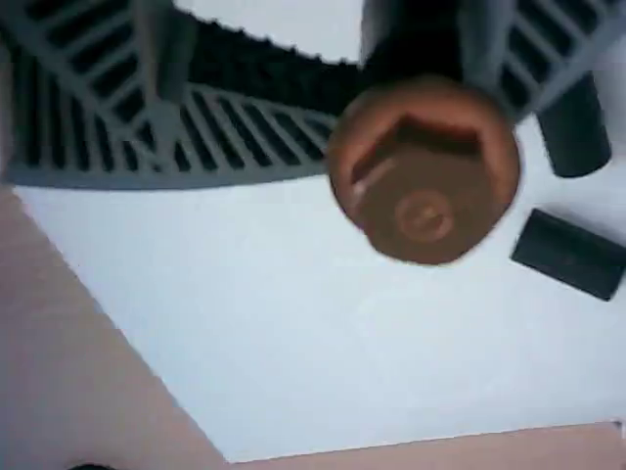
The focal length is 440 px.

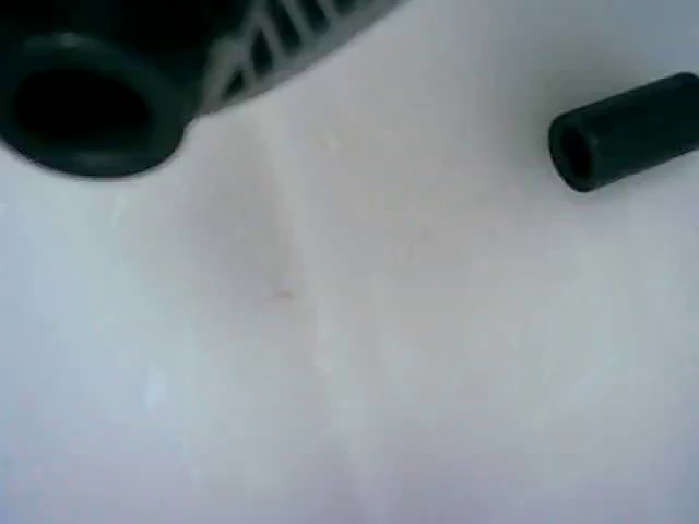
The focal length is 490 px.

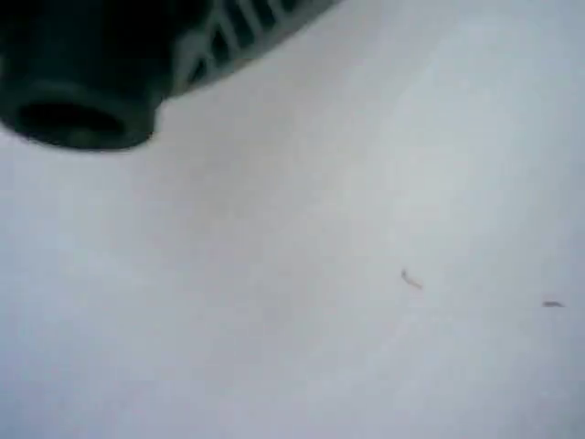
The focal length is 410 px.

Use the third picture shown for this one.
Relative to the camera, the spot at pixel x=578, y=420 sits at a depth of 209mm.
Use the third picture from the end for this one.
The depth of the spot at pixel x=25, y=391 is 202mm.
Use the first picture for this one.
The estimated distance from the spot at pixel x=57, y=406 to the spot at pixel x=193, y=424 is 62mm.
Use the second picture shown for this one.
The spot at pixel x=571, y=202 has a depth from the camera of 208mm.
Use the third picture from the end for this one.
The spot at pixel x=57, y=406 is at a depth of 204mm.
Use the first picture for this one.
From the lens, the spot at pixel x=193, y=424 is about 221mm away.
